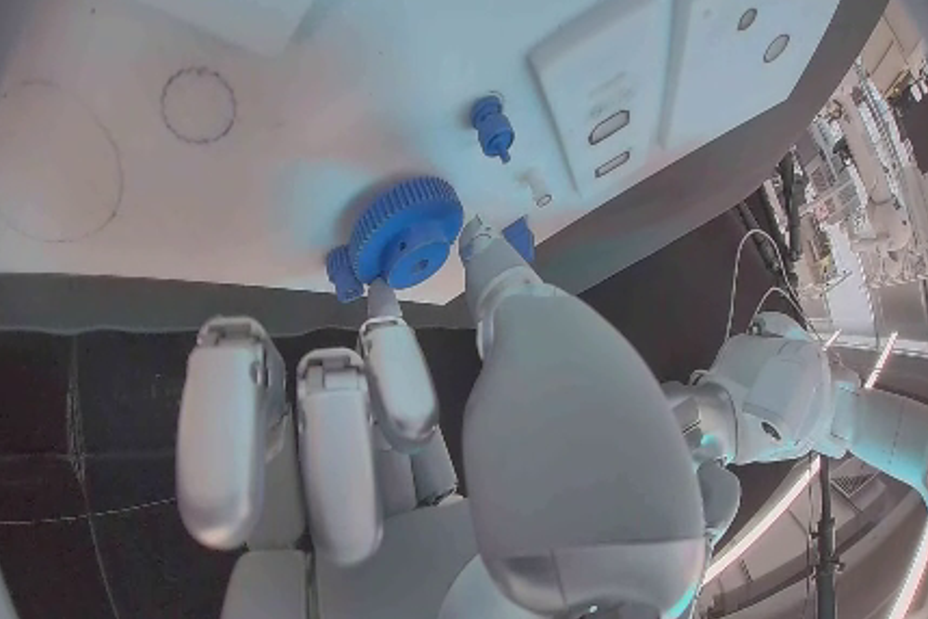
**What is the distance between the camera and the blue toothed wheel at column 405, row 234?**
5.1 in

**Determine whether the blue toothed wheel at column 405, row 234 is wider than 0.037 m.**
yes

